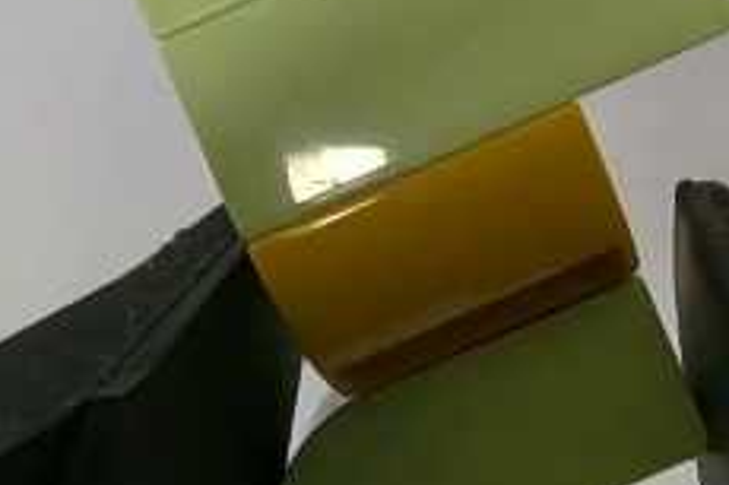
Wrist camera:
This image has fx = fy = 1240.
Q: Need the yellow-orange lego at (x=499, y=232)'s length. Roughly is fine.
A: 3 centimeters
